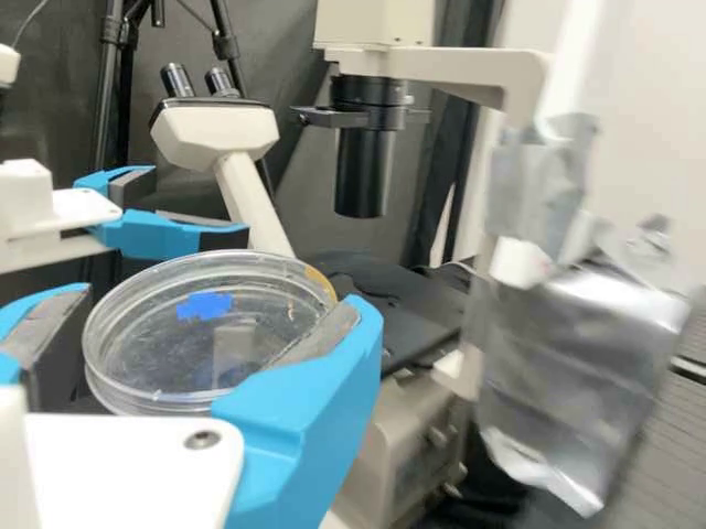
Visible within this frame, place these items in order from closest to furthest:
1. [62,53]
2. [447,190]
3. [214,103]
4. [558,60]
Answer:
[558,60], [214,103], [62,53], [447,190]

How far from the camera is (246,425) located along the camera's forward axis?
0.241 feet

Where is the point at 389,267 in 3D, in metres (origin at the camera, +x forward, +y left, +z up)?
(0.511, -0.035, -0.003)

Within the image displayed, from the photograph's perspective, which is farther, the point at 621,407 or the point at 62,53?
the point at 62,53

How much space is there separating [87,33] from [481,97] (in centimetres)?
72.9

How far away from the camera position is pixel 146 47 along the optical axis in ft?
2.663

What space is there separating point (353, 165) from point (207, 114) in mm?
224

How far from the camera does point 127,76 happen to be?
0.762 meters

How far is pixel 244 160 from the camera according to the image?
538mm

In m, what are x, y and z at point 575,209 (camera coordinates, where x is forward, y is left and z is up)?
(0.262, -0.118, 0.029)

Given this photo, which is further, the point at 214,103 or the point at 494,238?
the point at 214,103

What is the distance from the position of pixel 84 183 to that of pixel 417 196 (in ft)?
2.998

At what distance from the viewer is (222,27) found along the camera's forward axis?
0.746 meters

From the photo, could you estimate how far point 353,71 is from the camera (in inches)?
13.01

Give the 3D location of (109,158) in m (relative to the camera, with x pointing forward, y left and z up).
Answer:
(0.817, 0.416, 0.179)

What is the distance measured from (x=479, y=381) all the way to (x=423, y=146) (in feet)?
3.161

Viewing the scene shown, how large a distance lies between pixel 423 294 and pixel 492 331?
0.156 m

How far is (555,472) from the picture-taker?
28.8 centimetres

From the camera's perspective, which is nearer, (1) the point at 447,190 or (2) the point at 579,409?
(2) the point at 579,409

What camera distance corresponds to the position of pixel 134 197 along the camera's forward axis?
0.472 m

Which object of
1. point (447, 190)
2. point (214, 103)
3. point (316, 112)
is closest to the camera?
point (316, 112)

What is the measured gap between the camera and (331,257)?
516 millimetres

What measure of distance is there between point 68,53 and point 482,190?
2.967ft
